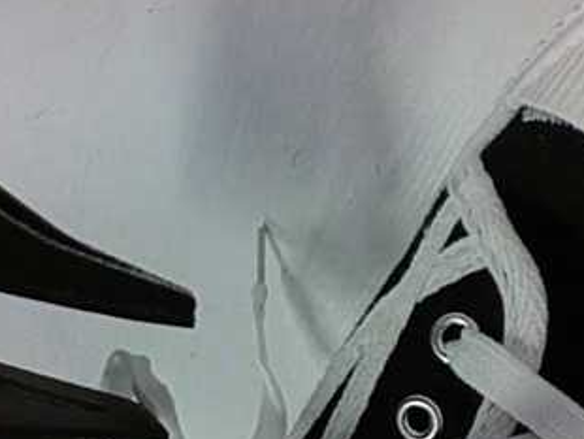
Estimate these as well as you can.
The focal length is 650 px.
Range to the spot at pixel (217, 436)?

Somewhere near 23.5 cm.

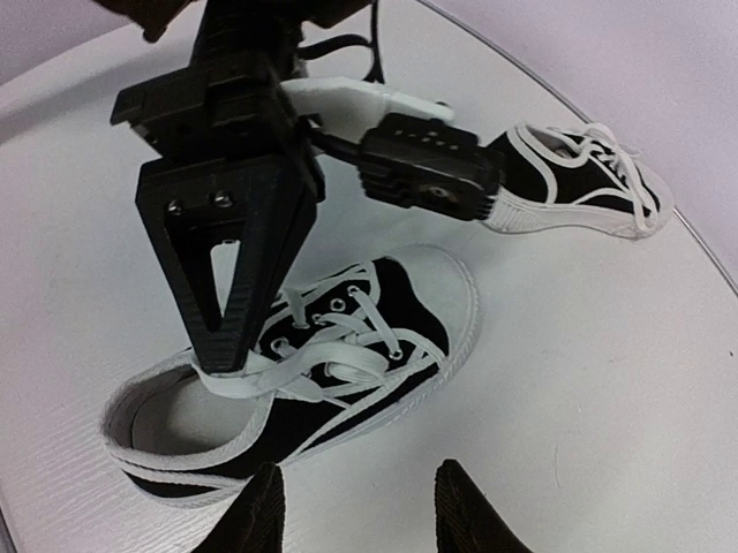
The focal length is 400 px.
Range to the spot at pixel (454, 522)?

Somewhere near 7.2 cm.

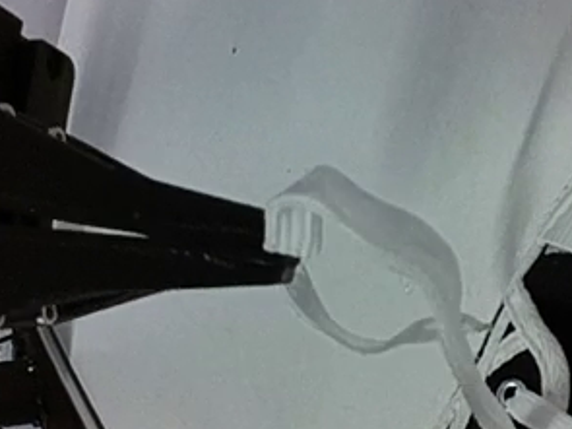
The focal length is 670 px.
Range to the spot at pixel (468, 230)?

Somewhere near 23.1 cm.

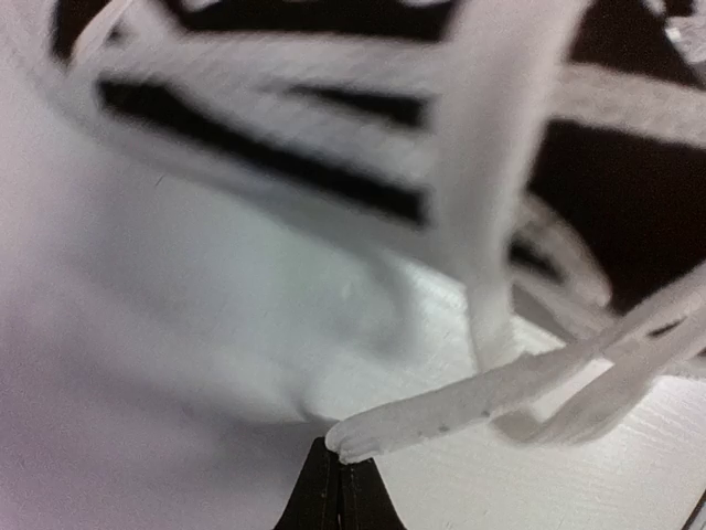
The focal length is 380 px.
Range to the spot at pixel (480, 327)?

Somewhere near 9.9 cm.

